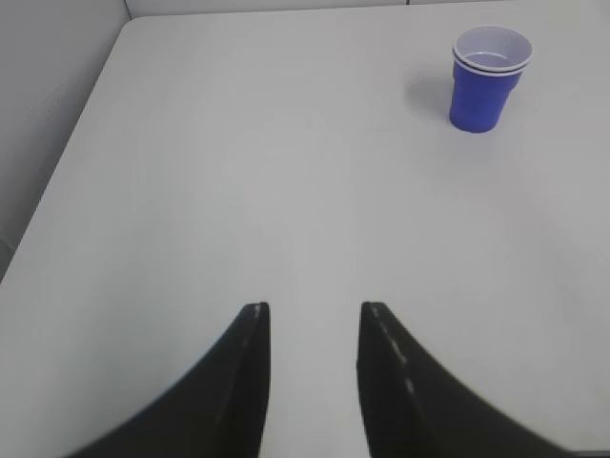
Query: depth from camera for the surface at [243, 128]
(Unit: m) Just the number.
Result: 0.523
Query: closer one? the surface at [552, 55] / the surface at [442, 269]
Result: surface at [442, 269]
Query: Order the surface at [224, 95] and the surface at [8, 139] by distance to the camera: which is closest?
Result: surface at [8, 139]
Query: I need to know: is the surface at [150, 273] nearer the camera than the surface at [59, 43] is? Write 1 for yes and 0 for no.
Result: 1
